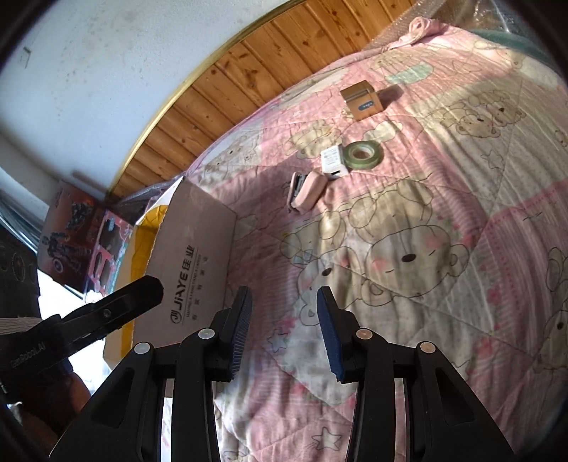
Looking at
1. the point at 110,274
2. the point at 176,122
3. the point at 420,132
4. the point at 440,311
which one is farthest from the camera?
the point at 110,274

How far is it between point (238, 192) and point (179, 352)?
0.38 meters

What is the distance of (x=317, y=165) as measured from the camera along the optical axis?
31.3 centimetres

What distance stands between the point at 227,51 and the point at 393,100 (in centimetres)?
42.2

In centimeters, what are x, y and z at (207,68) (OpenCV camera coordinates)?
(-19.6, -44.2, 42.9)

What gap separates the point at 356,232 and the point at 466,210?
12.2cm

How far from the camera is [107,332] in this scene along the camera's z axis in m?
0.08

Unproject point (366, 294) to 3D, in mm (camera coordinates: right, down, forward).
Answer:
(79, 55, 187)

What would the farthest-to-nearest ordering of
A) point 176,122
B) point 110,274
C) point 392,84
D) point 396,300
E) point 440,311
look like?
point 110,274 > point 176,122 > point 392,84 > point 396,300 > point 440,311

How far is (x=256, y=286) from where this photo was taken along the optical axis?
27.7cm

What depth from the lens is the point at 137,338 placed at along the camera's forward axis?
0.18m

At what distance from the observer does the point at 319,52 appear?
40.7 centimetres

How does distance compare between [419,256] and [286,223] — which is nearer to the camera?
[419,256]

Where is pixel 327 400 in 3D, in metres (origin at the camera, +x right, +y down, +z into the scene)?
(0.042, 0.152, 0.156)

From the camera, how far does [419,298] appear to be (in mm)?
153

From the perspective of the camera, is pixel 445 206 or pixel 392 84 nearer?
pixel 445 206

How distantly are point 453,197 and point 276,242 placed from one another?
0.22 m

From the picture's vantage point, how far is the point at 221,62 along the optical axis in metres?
0.42

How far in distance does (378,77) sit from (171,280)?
1.676ft

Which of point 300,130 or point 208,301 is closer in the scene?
point 208,301

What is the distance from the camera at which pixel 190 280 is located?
26.6 centimetres

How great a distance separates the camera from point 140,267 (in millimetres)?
403

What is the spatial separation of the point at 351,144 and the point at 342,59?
1.188ft
